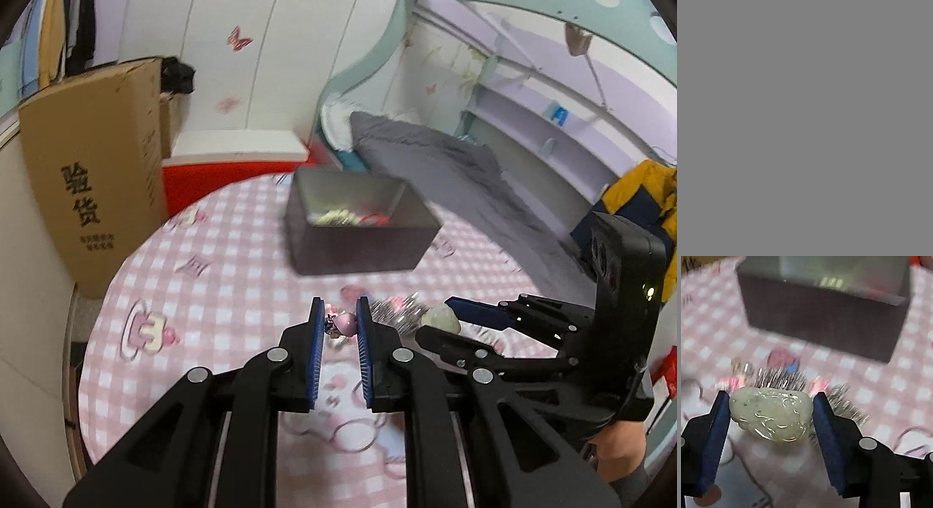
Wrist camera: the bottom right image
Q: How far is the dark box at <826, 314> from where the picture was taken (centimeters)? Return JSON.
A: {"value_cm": 18.0}
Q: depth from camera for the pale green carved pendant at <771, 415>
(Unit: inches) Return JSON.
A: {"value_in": 4.6}
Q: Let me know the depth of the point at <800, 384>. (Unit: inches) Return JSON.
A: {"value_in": 7.6}
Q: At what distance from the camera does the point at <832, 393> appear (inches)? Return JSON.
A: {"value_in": 7.4}
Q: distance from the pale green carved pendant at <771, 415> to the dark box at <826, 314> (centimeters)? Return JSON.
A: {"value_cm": 9.8}
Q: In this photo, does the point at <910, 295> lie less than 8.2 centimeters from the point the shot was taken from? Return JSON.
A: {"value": false}
